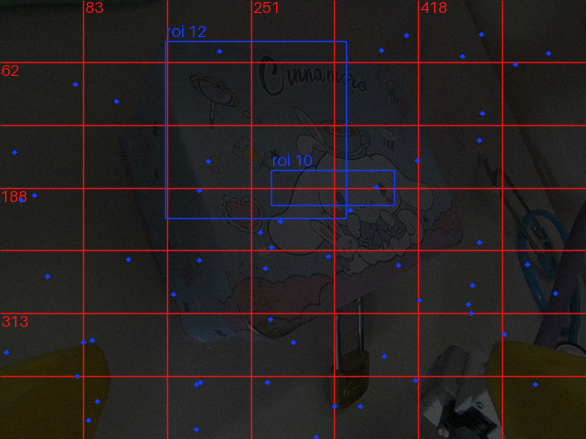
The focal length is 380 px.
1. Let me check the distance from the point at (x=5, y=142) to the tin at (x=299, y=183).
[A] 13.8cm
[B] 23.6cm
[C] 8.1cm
[A] 13.8cm
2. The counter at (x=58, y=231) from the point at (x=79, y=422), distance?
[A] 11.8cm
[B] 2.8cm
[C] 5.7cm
[A] 11.8cm
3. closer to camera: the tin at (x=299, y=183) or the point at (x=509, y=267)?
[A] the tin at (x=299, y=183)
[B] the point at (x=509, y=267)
[A] the tin at (x=299, y=183)
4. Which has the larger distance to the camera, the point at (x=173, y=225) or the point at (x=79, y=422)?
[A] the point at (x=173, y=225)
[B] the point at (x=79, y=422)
[A] the point at (x=173, y=225)
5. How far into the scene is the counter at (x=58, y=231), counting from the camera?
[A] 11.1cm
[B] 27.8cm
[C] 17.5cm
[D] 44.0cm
[C] 17.5cm
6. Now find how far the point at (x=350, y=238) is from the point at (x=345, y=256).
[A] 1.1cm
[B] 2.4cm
[A] 1.1cm
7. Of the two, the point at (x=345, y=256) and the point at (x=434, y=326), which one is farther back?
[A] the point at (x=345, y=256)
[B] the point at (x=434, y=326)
[B] the point at (x=434, y=326)
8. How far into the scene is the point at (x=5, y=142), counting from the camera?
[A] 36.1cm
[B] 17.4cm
[B] 17.4cm
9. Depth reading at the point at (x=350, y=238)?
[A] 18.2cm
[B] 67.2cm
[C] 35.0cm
[A] 18.2cm
